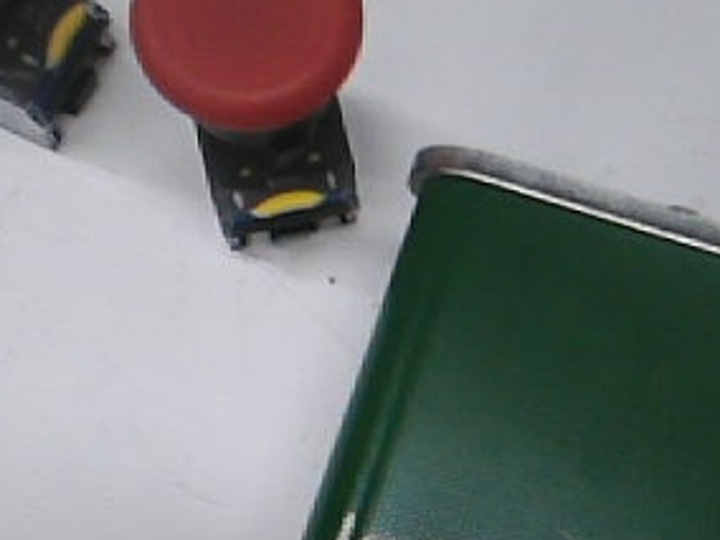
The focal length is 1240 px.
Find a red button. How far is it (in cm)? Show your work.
Location: (247, 6)
Endpoints: (130, 21), (361, 21)
Span in the image = 361 - 130 = 231 px
Actual span ≈ 3.8 cm
Distance from the camera = focal length × actual span / span in the image = 1240 × 3.8 / 231 = 20.4 cm
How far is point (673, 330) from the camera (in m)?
0.20
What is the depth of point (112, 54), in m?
0.28
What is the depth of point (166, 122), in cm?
27.9
